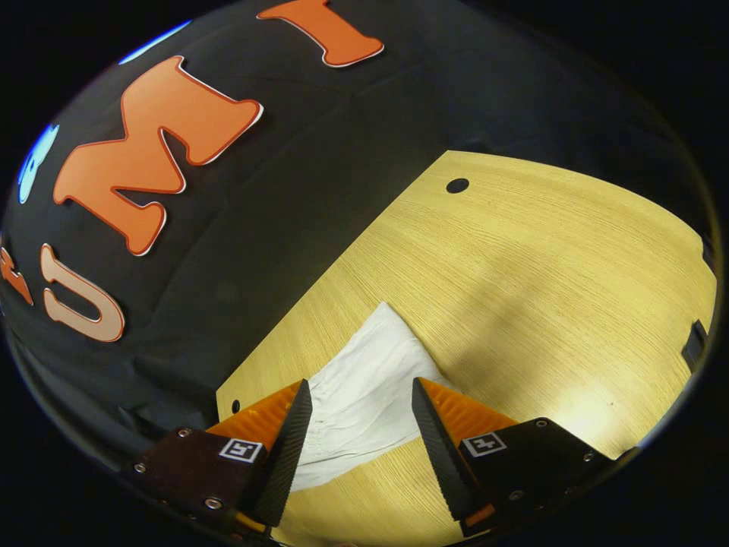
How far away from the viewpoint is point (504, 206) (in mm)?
377

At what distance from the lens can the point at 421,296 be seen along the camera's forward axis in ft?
1.323

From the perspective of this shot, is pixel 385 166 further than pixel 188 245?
Yes

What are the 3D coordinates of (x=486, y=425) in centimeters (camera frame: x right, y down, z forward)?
(5.4, 7.3, 7.5)

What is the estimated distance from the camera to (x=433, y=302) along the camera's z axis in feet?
1.255

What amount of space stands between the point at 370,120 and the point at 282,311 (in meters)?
0.569

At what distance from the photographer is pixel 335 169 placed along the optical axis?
44.4cm

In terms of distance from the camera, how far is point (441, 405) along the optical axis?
100 millimetres

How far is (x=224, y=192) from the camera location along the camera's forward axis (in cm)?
35.5

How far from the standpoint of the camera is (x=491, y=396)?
0.803 feet

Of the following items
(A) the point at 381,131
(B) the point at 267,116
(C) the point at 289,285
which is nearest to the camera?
(B) the point at 267,116

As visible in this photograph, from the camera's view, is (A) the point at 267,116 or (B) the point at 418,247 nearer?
(A) the point at 267,116

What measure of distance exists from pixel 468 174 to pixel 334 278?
0.422m

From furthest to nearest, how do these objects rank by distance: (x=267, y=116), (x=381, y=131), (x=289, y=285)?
(x=289, y=285) > (x=381, y=131) > (x=267, y=116)

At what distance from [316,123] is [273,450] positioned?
49.2cm

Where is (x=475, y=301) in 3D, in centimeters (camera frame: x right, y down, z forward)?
(16.7, 4.6, 33.5)

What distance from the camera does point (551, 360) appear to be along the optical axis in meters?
0.218

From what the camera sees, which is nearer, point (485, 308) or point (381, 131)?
point (485, 308)

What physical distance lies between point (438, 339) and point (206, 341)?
59.0 centimetres

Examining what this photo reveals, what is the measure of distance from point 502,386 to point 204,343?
2.261 ft

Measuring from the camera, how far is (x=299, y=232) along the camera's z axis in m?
0.498

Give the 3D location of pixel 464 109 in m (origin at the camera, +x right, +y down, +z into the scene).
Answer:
(0.267, -0.487, 0.453)

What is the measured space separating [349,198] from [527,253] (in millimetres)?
376
